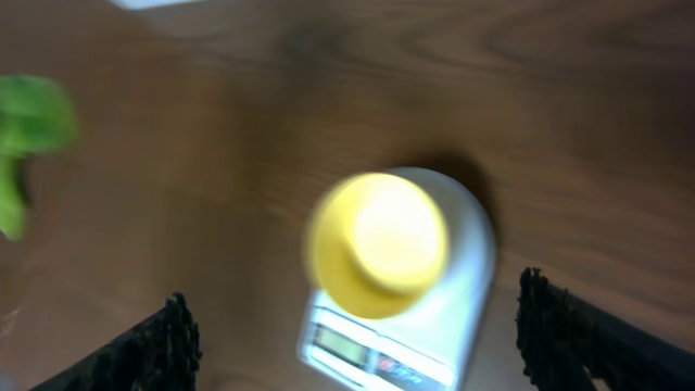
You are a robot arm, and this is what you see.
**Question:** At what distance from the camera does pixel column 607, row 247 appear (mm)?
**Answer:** It's 280 mm away.

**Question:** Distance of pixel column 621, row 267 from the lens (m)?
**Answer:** I'd estimate 0.272 m.

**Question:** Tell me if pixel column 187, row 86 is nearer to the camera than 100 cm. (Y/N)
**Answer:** Y

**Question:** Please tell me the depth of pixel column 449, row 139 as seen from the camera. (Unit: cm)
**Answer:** 36.3 cm.

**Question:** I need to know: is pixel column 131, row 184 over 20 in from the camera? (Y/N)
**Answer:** Y

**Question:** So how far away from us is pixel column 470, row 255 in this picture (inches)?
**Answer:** It's about 11.5 in away.

